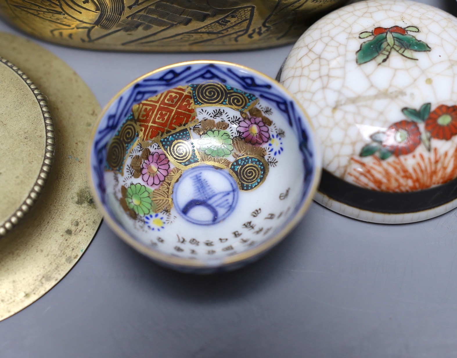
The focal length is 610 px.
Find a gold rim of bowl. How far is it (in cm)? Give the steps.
Pixel: (198, 261)
Opposite edges: (95, 199), (320, 171)
Size in pixels = √((320 - 95)² + (199 - 171)²) = 227 px
Actual size ≈ 5.5 cm
Depth = focal length × actual size / size in pixels = 610 × 5.5 / 227 = 14.8 cm
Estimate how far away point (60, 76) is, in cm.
19.8
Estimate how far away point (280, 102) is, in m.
0.17
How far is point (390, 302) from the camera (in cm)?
17.4
